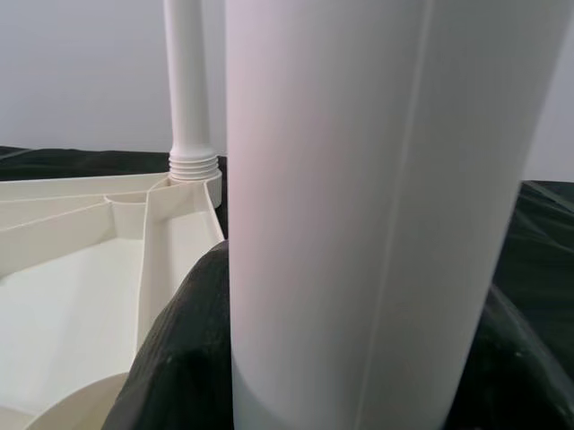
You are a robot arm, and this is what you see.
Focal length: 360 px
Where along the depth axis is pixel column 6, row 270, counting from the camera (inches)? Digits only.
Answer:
10.5
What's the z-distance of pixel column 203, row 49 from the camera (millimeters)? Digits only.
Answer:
322
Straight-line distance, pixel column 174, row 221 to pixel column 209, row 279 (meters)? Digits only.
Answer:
0.285
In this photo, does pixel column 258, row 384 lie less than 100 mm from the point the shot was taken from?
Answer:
yep
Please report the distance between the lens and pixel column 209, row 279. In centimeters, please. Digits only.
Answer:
6.7
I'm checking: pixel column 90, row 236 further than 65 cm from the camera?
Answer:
nope
